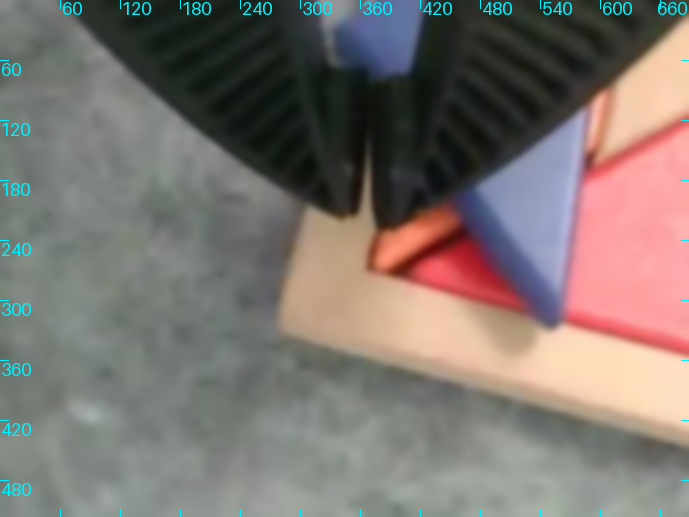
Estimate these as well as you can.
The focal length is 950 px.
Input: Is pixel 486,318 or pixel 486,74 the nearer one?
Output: That would be pixel 486,74.
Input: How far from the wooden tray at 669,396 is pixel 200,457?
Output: 0.063 m or so.
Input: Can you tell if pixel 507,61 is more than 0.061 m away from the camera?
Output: Yes
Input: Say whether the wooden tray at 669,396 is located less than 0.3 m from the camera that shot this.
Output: Yes
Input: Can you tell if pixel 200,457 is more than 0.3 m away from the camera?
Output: No
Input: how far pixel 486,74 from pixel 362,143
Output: Looks like 0.025 m.
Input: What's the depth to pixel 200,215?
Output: I'd estimate 0.140 m.
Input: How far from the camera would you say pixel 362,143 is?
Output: 0.123 m from the camera.
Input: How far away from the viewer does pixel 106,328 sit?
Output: Roughly 0.135 m from the viewpoint.
